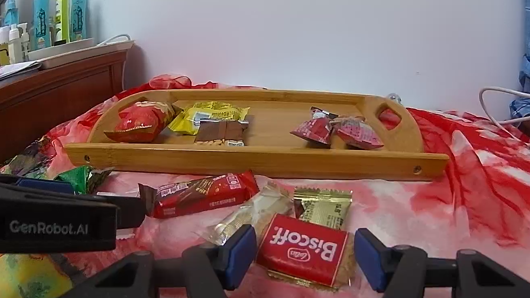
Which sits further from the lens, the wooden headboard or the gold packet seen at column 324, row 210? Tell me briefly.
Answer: That would be the wooden headboard.
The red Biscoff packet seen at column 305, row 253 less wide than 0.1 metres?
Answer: Yes
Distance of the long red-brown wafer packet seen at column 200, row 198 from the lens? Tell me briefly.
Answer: Depth: 0.21 metres.
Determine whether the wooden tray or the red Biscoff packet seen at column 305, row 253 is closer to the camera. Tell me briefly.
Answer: The closer one is the red Biscoff packet.
